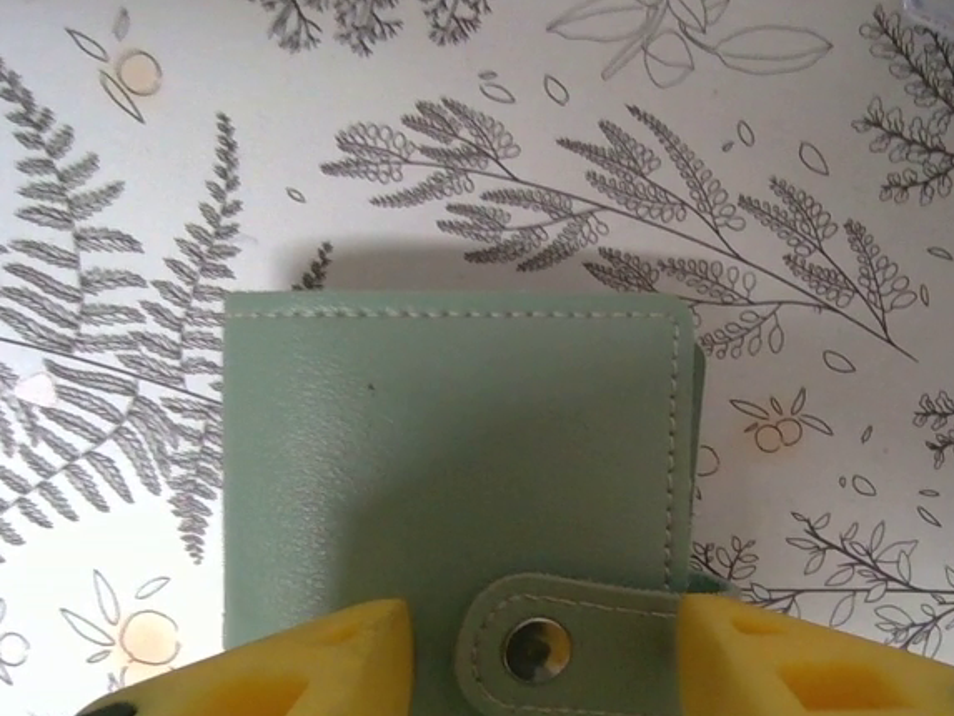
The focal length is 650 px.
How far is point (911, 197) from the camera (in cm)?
11.7
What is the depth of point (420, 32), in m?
0.112
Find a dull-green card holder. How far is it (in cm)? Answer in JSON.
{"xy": [475, 458], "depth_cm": 9.4}
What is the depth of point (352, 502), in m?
0.094
